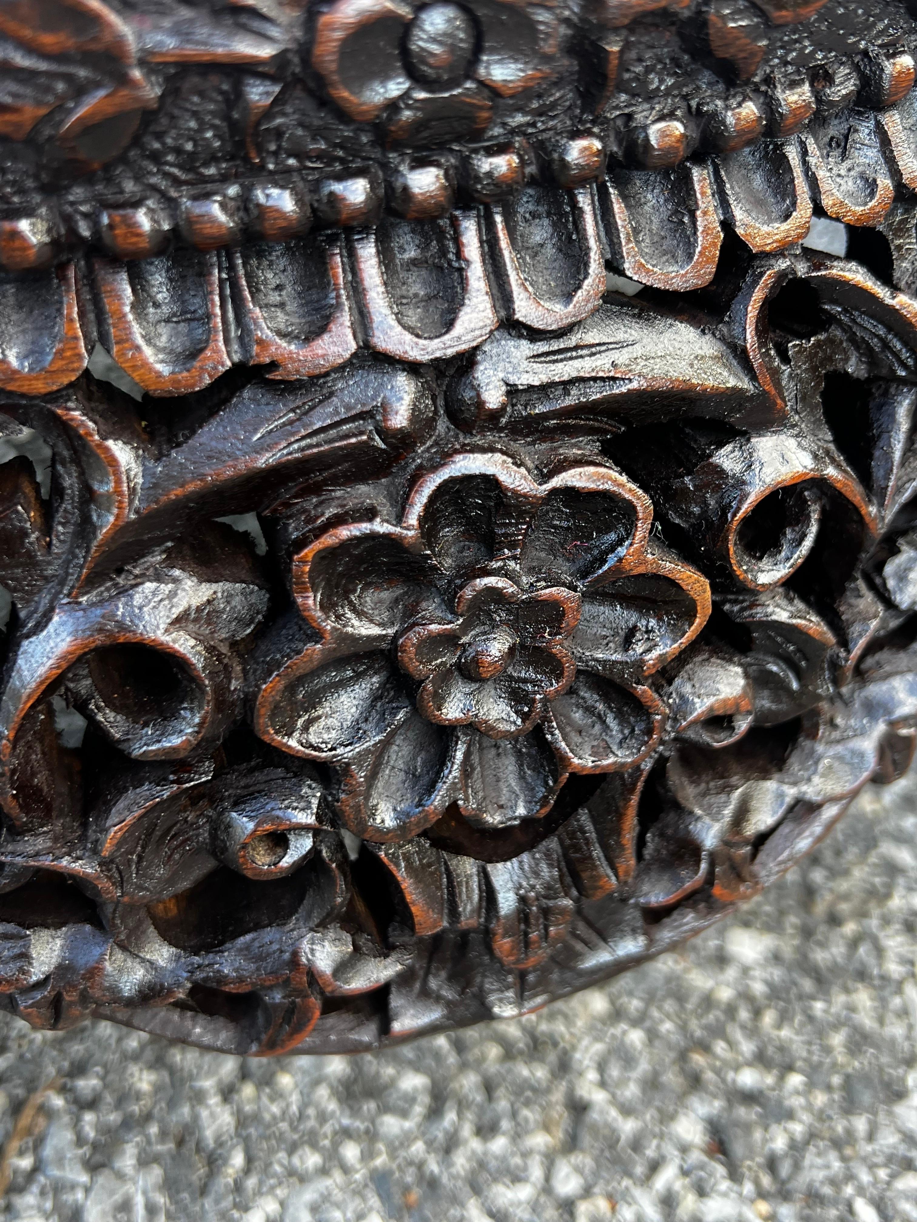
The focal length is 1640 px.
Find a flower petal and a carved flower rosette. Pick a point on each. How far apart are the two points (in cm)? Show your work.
Flower petal: pixel (339, 705), depth ~ 24.6 cm
Carved flower rosette: pixel (484, 644), depth ~ 23.7 cm
Difference in the image plane ~ 2.4 cm
Depth difference = 24.6 - 23.7 = 0.9 cm
Distance = sqrt(difference in the image plane**2 + depth difference**2) = sqrt(2.4**2 + 0.9**2) = 2.6 cm
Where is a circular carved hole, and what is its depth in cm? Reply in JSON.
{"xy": [777, 534], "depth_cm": 26.1}
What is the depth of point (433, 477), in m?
0.224
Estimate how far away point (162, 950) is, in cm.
26.5
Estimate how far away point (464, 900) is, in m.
0.276
